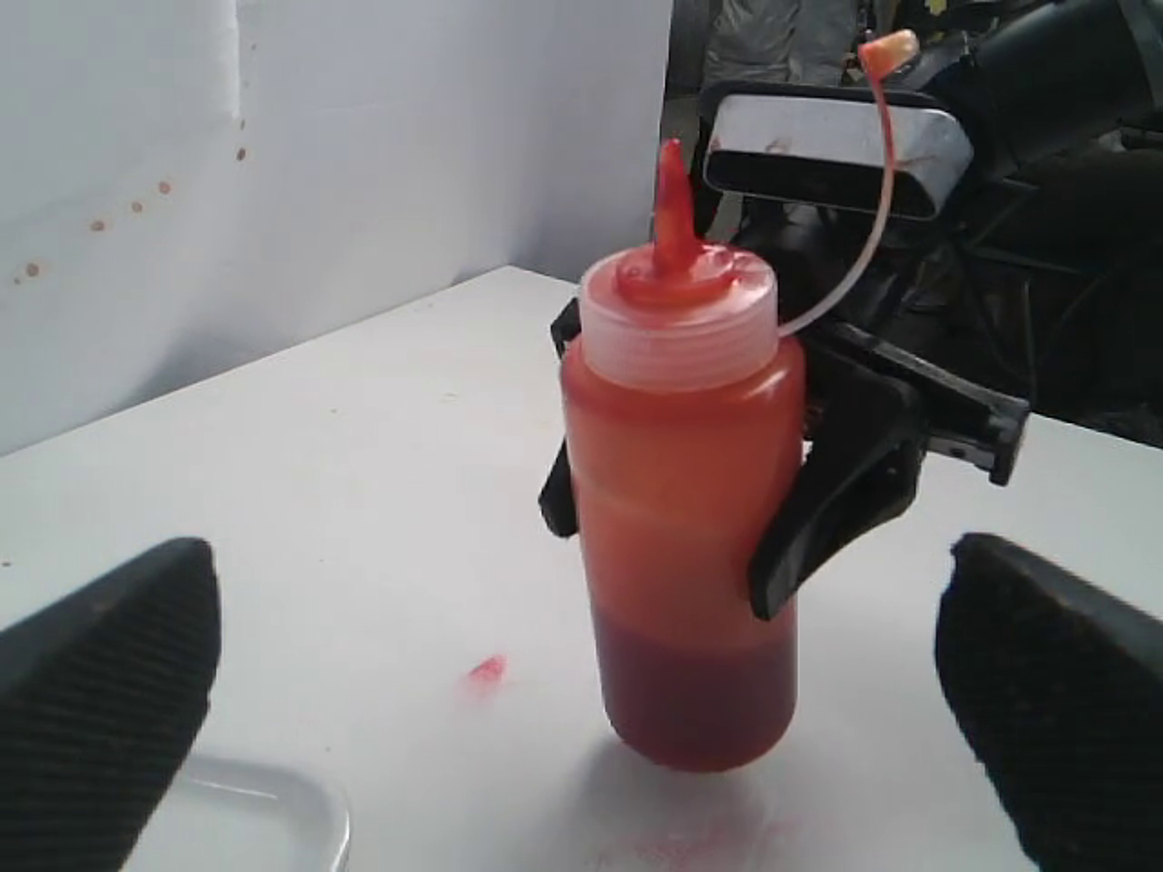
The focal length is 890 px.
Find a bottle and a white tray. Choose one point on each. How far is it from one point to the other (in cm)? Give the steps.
Bottle: pixel (680, 373), depth ≈ 23.1 cm
White tray: pixel (231, 816), depth ≈ 30.8 cm
Gap in the image plane ≈ 20.8 cm
Depth gap = 30.8 - 23.1 = 7.7 cm
Distance = sqrt(gap in the image plane^2 + depth gap^2) = sqrt(20.8^2 + 7.7^2) = 22.2 cm
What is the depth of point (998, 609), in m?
0.096
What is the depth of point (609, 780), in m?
0.337
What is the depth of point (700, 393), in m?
0.234
